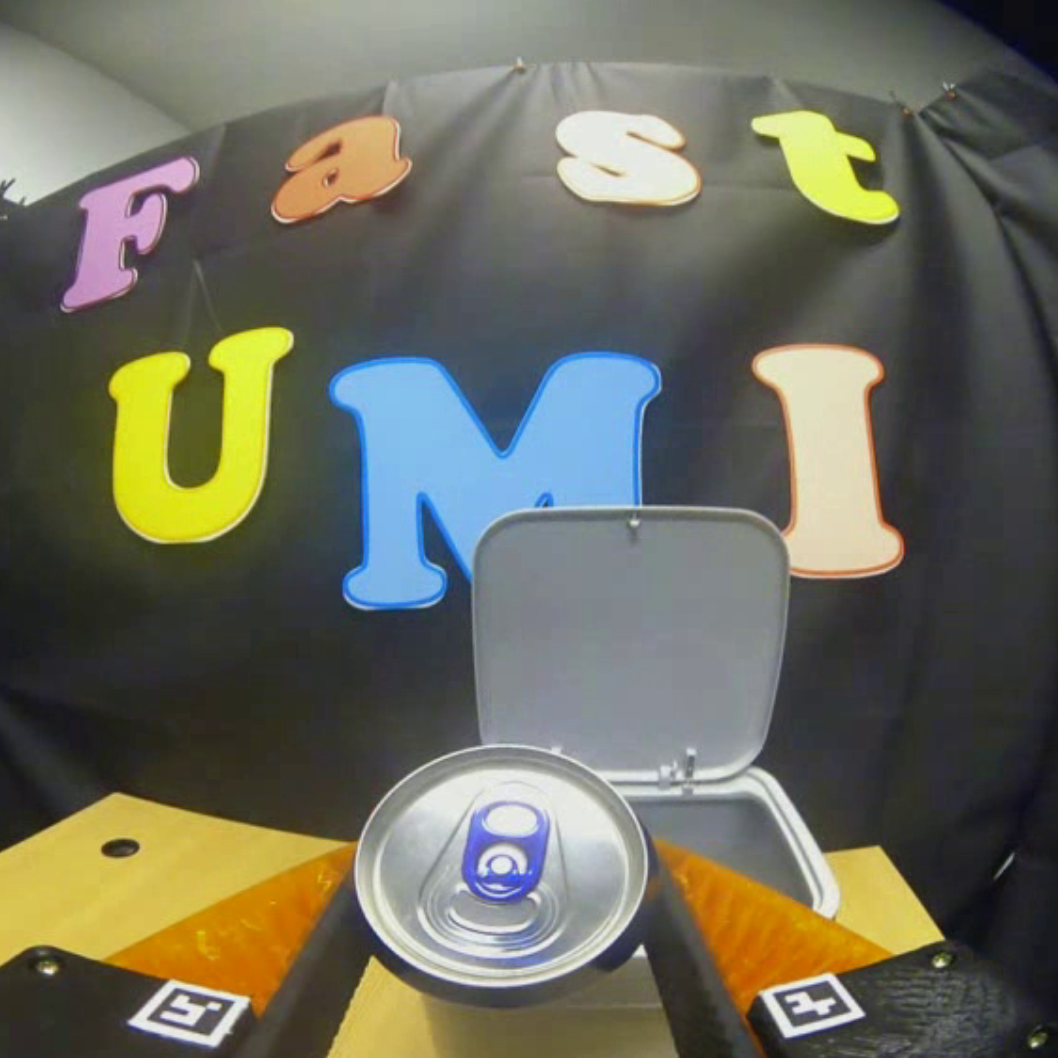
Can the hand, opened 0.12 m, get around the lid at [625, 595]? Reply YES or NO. NO
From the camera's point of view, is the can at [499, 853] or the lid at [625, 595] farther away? Between the lid at [625, 595] and the can at [499, 853], the object deeper in the scene is the lid.
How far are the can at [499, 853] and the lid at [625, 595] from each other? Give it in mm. distance from the can at [499, 853] to the lid at [625, 595] is roughly 257 mm
